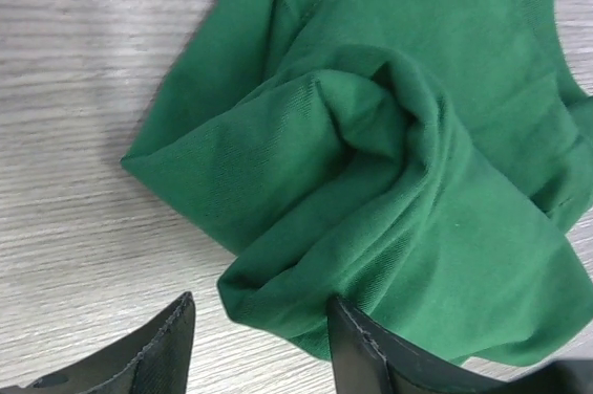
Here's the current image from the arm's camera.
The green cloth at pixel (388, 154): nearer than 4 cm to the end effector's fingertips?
no

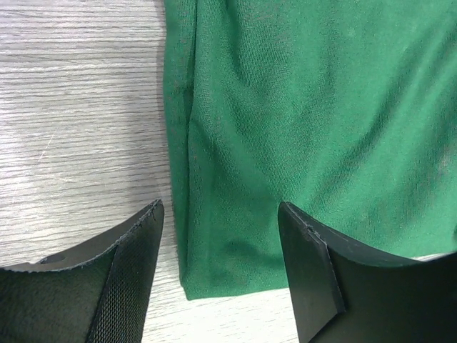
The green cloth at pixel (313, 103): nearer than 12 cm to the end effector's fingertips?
yes

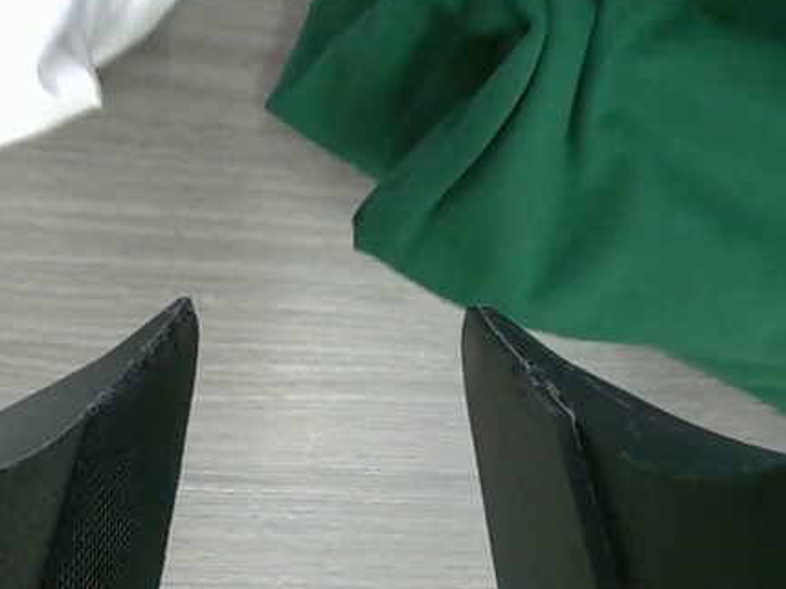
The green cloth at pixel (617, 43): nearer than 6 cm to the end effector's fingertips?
no

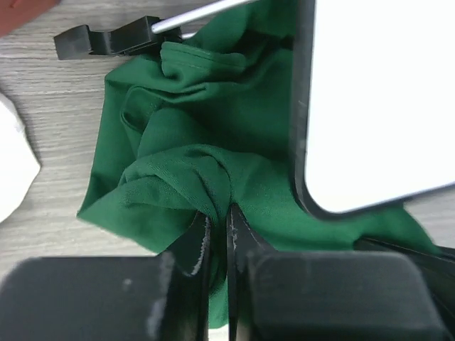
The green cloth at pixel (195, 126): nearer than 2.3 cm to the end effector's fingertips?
no

